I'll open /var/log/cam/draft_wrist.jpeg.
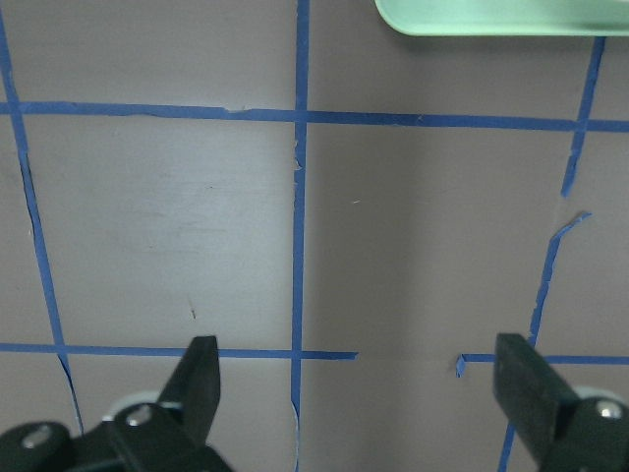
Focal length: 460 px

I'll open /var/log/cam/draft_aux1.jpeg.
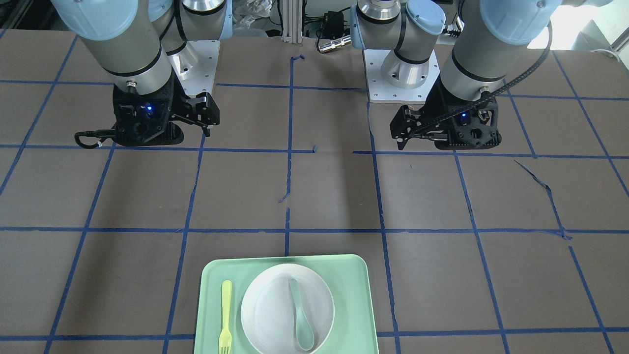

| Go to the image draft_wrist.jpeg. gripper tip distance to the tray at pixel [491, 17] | 0.319 m |
